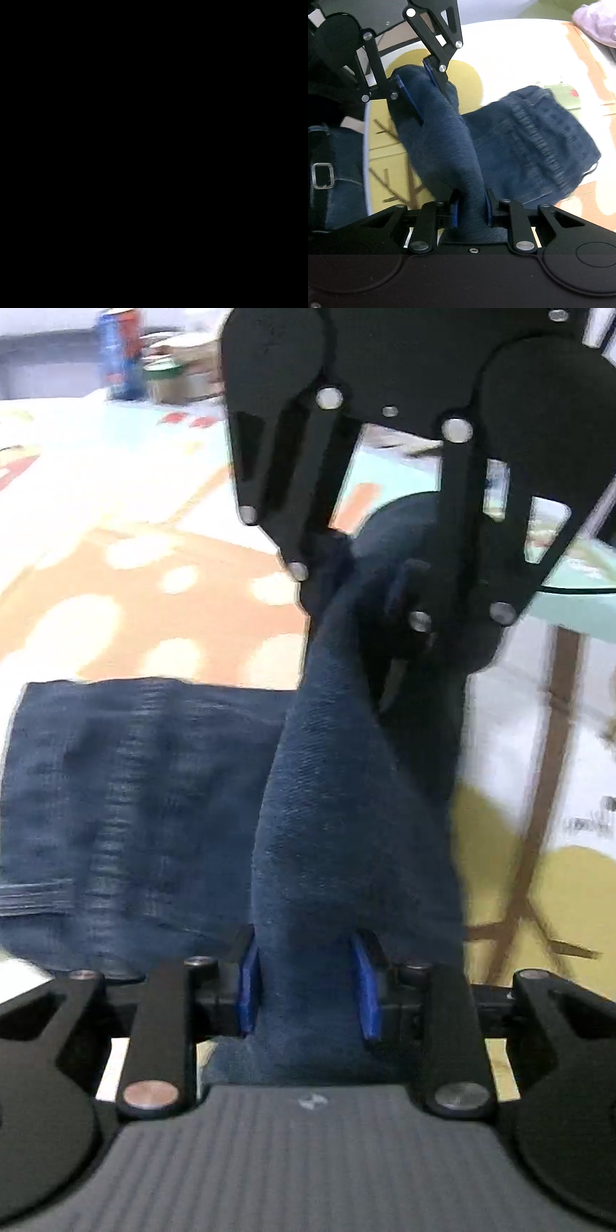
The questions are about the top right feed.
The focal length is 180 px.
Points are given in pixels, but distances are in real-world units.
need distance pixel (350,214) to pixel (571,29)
The distance is about 727 mm.

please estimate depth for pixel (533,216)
The camera is 85 mm from pixel (533,216).

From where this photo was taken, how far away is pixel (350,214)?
323 mm.

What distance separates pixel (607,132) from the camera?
Estimated at 281 mm.

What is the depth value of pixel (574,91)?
It's 312 mm away.

